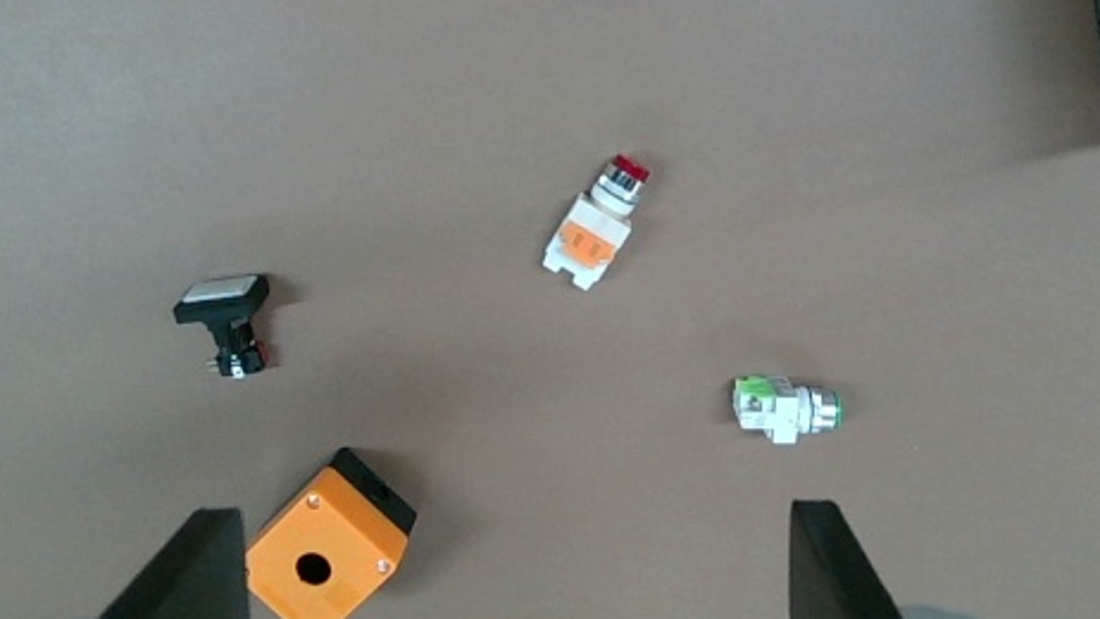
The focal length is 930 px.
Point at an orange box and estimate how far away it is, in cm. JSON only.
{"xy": [332, 546], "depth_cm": 55.7}
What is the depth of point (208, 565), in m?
0.14
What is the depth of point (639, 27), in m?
0.57
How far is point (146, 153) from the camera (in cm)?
59.0
